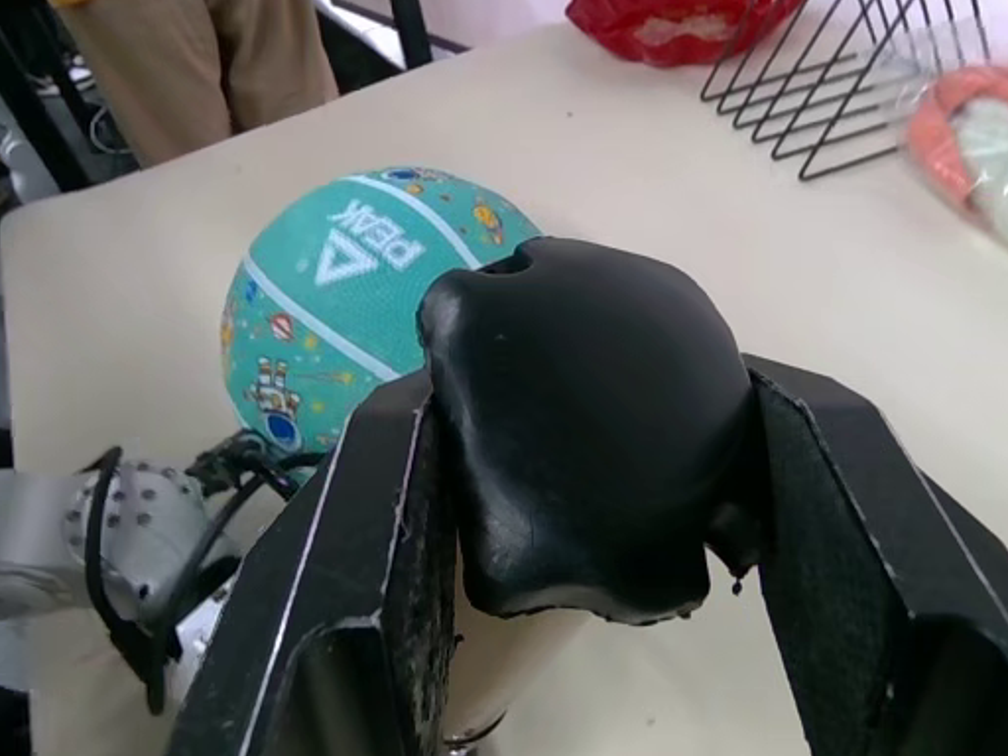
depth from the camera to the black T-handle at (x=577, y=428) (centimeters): 7.8
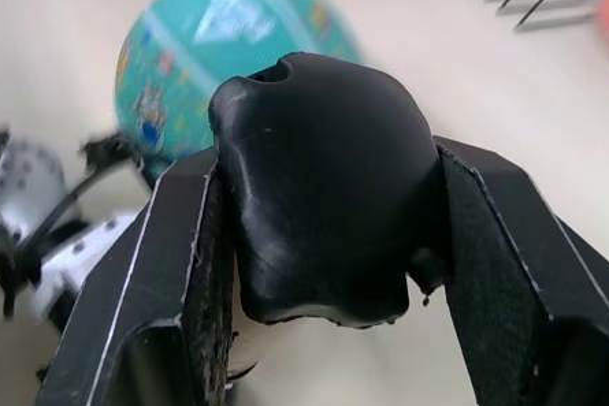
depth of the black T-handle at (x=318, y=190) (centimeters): 7.7
